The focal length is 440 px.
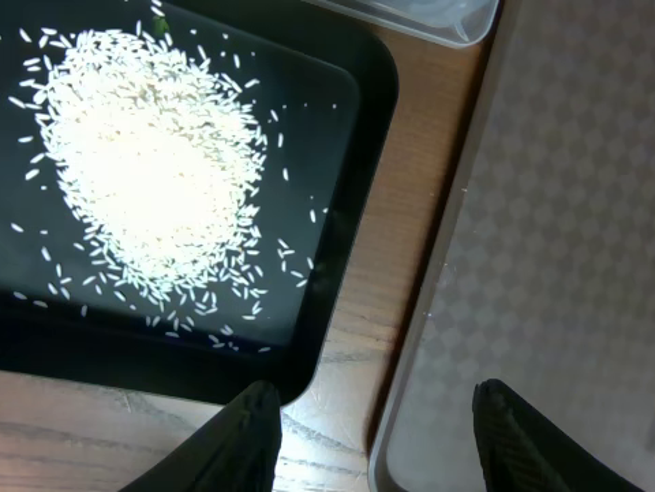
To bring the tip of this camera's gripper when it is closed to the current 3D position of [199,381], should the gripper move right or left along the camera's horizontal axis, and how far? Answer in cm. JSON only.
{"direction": "left", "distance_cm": 7.2}

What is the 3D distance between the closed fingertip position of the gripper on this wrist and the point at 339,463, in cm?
21.3

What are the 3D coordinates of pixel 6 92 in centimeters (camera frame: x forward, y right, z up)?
(21.8, -14.7, 7.1)

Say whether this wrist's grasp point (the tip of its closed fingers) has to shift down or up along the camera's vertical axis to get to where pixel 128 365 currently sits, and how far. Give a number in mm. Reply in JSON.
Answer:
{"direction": "down", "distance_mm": 24}

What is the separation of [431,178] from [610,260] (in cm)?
13.7

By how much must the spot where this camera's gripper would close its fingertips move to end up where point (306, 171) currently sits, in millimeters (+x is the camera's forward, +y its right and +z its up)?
(146, -20, 74)

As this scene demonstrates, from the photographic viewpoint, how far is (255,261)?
9.70 inches

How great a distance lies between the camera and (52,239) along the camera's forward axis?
232mm

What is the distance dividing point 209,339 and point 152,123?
0.381 feet

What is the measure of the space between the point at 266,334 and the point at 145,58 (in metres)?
0.153

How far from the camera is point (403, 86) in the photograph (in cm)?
24.1

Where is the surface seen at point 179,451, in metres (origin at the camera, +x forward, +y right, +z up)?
(0.066, -0.021, -0.030)

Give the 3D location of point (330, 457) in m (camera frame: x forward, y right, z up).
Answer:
(0.279, 0.003, -0.133)

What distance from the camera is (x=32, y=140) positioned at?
22.3cm

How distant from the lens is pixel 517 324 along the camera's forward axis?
0.900 ft

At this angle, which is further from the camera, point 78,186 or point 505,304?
point 505,304

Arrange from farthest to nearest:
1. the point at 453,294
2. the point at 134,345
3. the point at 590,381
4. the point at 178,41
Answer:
1. the point at 590,381
2. the point at 453,294
3. the point at 134,345
4. the point at 178,41

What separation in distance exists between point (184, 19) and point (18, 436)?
0.765 feet

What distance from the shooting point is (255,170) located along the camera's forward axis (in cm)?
23.7

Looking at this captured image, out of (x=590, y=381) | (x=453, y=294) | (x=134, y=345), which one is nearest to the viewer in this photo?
(x=134, y=345)

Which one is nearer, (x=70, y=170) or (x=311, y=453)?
(x=70, y=170)

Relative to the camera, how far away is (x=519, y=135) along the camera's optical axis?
25.2cm

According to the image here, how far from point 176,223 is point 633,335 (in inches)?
11.99

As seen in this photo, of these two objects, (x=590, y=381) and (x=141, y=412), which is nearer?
(x=141, y=412)

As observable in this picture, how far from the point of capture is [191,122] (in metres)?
0.229

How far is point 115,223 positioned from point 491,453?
0.693ft

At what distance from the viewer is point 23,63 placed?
21.7 centimetres
